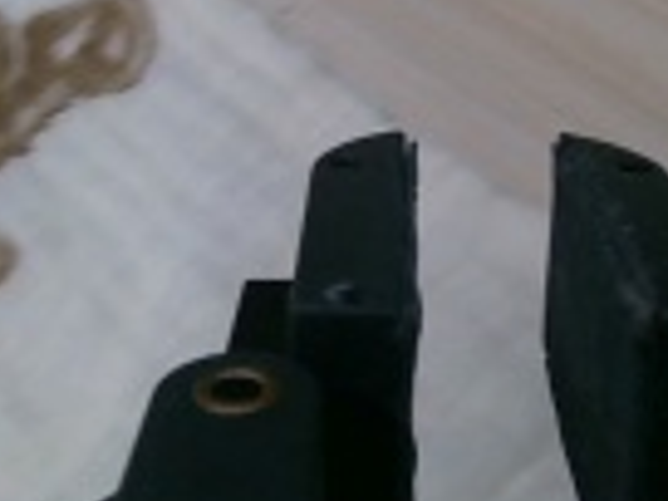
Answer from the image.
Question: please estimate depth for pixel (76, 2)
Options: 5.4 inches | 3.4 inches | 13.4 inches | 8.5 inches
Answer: 8.5 inches

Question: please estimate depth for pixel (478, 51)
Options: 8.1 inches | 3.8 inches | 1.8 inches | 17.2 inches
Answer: 8.1 inches

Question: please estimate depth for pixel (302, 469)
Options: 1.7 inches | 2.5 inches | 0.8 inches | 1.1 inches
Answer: 2.5 inches

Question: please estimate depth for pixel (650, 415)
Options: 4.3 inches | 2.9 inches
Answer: 2.9 inches

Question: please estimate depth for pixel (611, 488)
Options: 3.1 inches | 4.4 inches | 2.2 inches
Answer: 3.1 inches

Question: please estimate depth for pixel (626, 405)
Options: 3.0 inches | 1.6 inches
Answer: 3.0 inches

